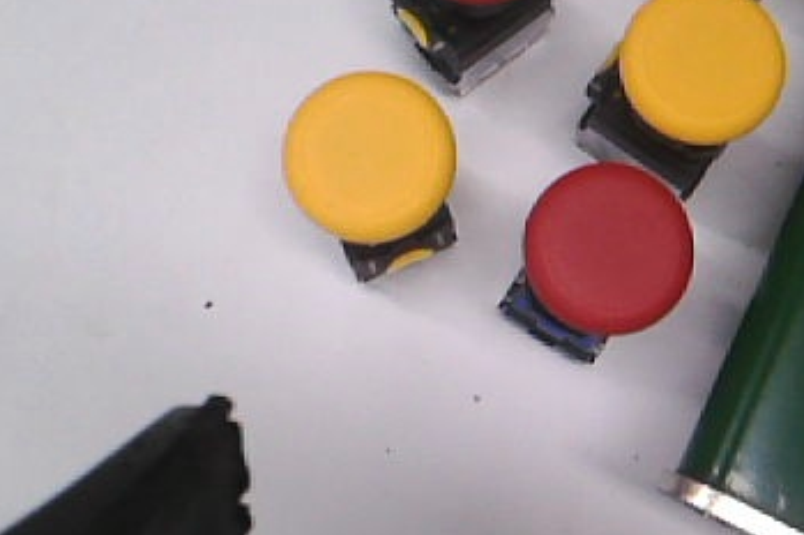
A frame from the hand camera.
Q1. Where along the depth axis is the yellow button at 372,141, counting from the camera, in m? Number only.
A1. 0.250

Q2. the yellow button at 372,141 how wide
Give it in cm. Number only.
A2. 3.8

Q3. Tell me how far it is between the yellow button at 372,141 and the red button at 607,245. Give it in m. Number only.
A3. 0.057

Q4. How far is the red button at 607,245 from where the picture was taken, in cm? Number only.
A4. 24.9

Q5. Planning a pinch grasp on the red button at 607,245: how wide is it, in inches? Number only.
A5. 1.5

